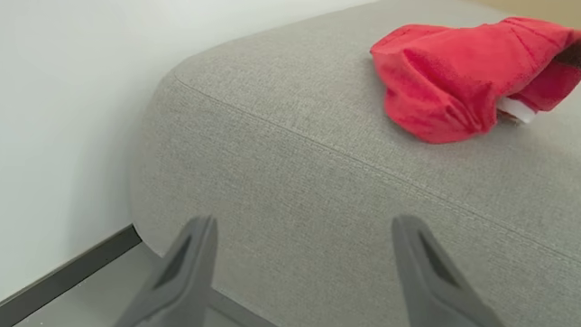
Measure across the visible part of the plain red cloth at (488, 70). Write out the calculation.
Real span ≈ 9.0 cm
Edge pixels: (485, 24), (493, 125)
Apparent span = √((493 − 485)² + (125 − 24)²) = 101 px
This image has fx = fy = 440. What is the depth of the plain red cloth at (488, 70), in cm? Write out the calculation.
Distance = focal length × real span / apparent span = 440 × 9.0 / 101 = 39.2 cm
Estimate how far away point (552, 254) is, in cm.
34.3
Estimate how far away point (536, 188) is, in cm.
36.7
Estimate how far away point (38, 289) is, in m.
0.55
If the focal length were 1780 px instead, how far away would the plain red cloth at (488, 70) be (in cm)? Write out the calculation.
Distance = focal length × real span / apparent span = 1780 × 9.0 / 101 = 158.6 cm
